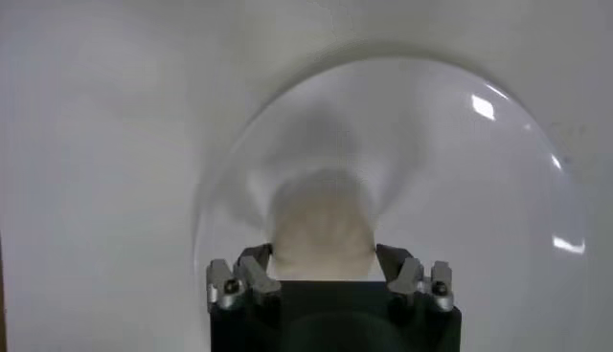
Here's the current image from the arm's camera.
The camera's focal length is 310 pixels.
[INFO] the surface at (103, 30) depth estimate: 9 inches
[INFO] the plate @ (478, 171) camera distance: 10 inches
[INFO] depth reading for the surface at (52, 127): 9 inches
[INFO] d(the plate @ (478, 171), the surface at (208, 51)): 9 inches
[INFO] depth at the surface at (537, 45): 11 inches
